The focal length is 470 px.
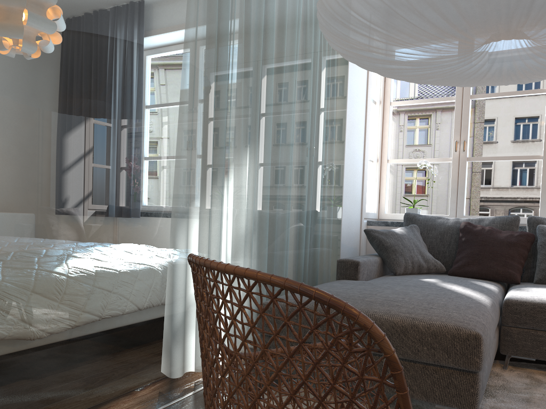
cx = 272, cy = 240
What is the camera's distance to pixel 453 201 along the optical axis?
4114 mm

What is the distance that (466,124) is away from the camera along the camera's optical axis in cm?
405

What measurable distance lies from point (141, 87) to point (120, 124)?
0.18m

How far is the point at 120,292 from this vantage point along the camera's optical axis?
5.57 feet

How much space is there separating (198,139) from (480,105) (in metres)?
60.4

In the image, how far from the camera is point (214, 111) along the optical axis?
2.13 m

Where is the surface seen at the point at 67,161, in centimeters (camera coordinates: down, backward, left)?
(-25, -148, 64)

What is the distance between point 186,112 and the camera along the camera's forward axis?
196 centimetres

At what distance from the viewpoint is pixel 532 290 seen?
8.99 feet

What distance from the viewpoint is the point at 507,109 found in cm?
5414

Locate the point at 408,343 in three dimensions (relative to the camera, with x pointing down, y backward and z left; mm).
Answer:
(405, -1838, -527)

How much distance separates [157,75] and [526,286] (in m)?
2.46

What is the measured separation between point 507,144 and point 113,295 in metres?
60.5

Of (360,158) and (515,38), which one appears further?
(360,158)

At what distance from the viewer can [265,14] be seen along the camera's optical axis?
2.47 meters

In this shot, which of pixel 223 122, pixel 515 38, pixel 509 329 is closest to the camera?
pixel 515 38

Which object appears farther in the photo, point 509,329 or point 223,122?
point 509,329

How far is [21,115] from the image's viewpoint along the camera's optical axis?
1338mm

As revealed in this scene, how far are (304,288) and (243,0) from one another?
6.83 ft

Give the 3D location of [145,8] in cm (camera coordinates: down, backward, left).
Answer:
(-85, -173, 47)

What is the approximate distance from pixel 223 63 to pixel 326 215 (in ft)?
4.84

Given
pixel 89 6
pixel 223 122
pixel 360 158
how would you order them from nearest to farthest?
pixel 89 6
pixel 223 122
pixel 360 158

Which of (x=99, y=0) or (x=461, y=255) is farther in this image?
(x=461, y=255)
